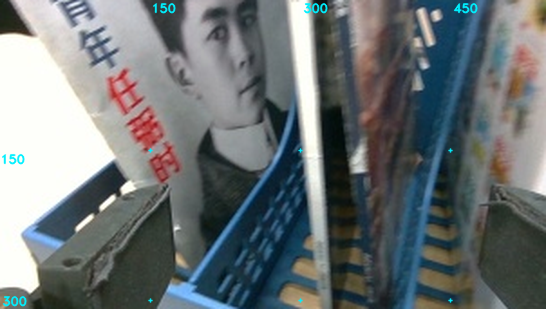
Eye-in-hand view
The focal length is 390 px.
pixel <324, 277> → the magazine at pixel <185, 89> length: 125 mm
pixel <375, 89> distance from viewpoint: 171 mm
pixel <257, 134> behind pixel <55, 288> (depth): 215 mm
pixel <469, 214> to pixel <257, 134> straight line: 144 mm
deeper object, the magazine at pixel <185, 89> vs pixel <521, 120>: the magazine at pixel <185, 89>
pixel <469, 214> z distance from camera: 203 mm
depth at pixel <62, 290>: 62 mm
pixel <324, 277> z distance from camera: 203 mm
